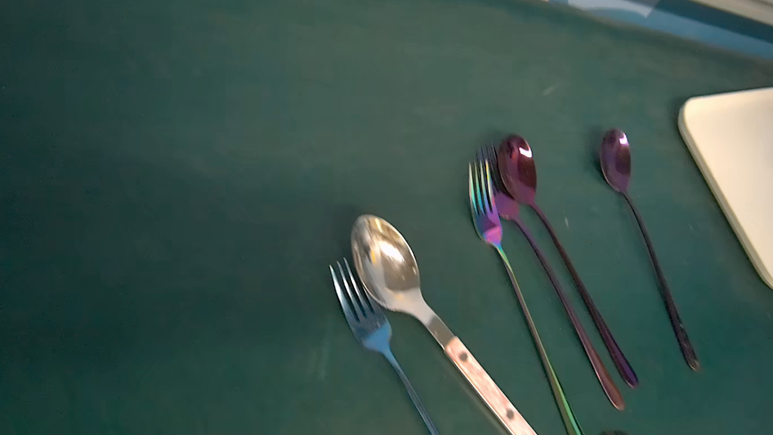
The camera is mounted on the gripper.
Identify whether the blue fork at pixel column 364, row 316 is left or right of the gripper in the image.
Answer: left
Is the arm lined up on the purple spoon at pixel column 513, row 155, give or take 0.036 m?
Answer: no
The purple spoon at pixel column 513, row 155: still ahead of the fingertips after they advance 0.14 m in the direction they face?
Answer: yes
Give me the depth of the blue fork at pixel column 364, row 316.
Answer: 0.247 m
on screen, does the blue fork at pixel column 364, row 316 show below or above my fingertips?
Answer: above
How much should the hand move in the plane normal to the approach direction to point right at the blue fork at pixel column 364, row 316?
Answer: left: 0.034 m; down: 0.076 m
